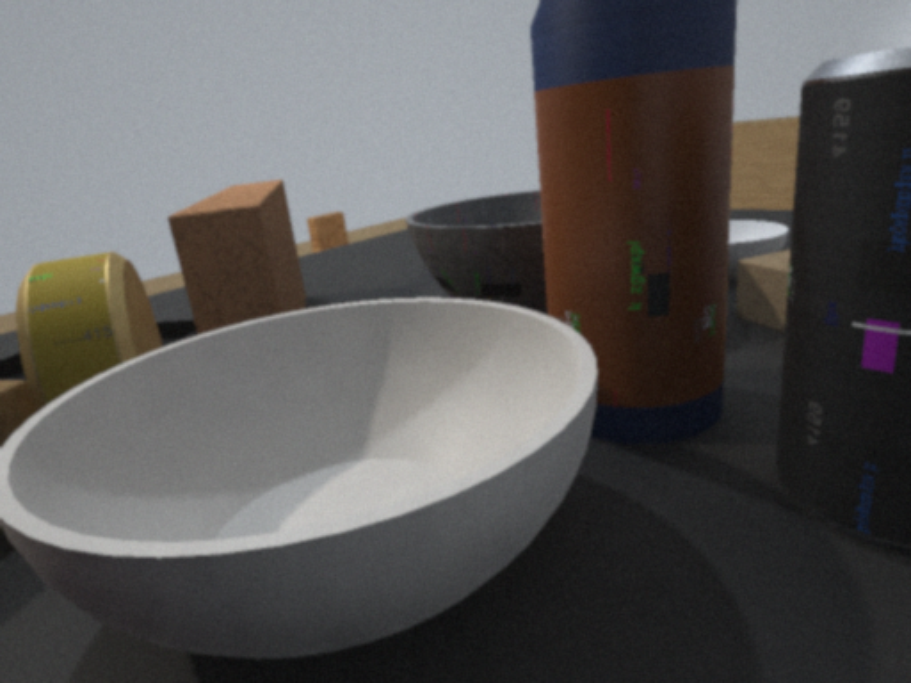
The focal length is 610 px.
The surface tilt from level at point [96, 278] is 30 degrees.
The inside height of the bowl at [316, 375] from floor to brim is 5.1 cm.
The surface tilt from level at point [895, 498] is 90 degrees.
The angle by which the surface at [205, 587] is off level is 85 degrees.
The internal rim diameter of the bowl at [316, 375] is 14.5 cm.
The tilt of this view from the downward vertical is 71 degrees.
